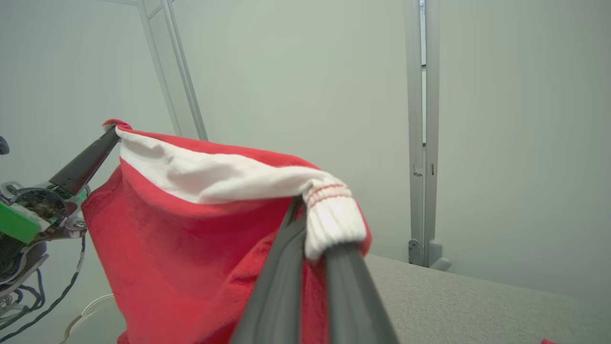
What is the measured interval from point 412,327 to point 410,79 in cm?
50.1

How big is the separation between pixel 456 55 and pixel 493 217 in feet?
1.24

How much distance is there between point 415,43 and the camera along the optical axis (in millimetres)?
519

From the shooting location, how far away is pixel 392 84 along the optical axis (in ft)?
1.88

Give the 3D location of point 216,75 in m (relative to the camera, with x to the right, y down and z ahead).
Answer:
(-0.325, -0.354, 0.866)

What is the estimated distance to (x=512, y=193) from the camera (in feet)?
1.65

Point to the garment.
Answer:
(190, 230)

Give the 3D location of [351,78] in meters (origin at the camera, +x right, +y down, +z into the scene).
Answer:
(0.125, -0.243, 0.619)

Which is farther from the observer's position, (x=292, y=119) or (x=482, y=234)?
(x=292, y=119)

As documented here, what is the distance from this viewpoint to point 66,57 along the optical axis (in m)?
0.71

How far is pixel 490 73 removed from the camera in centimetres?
46.5

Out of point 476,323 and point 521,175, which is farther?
point 521,175

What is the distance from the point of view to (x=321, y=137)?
2.382 feet

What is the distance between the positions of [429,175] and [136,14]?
46.70 inches

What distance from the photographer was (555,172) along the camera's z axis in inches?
17.63

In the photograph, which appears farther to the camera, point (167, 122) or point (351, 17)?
point (167, 122)

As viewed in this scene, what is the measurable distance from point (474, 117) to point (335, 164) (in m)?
0.37

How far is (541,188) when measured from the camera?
1.545 ft
